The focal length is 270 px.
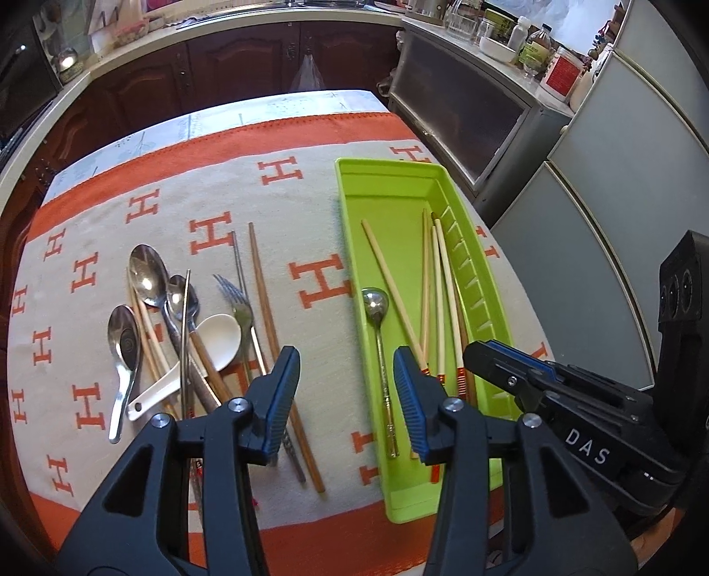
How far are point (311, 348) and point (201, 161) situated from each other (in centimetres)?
27.0

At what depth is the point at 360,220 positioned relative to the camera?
0.885 feet

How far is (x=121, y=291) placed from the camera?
0.662ft

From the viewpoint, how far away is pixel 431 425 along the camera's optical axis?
0.236 ft

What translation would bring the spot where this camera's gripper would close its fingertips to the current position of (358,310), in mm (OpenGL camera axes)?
(8, 12, -62)

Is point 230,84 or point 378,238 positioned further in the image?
point 230,84

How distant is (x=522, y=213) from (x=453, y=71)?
452 mm

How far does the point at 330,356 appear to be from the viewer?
208mm

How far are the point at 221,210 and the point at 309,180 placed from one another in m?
0.103

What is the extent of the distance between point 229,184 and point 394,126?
0.257 m

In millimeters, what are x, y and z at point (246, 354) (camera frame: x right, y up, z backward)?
(-79, -59, -198)

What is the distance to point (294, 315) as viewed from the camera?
0.718ft

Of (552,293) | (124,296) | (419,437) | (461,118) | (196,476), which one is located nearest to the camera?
(419,437)

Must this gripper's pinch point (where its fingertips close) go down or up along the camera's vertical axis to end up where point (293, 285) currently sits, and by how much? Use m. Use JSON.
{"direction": "up", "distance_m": 0.029}

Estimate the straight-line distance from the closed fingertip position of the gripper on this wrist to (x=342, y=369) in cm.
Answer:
8.1

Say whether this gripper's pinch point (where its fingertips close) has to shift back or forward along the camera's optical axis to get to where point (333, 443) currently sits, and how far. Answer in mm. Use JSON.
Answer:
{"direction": "forward", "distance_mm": 45}

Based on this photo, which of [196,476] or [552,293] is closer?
[196,476]

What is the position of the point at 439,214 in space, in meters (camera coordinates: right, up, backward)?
(0.099, 0.068, -0.276)

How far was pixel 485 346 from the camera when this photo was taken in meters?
0.141

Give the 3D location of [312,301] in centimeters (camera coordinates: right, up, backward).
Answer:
(-2.9, -1.9, -22.6)

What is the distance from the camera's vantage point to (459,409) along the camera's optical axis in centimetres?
7.4

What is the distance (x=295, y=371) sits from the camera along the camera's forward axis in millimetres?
109

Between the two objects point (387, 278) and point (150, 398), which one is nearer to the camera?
point (150, 398)

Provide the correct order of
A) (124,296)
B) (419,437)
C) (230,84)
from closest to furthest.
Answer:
(419,437)
(124,296)
(230,84)

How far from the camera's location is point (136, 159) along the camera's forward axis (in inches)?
11.22

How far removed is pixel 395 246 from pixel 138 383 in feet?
0.889

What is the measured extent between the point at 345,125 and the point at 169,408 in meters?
0.401
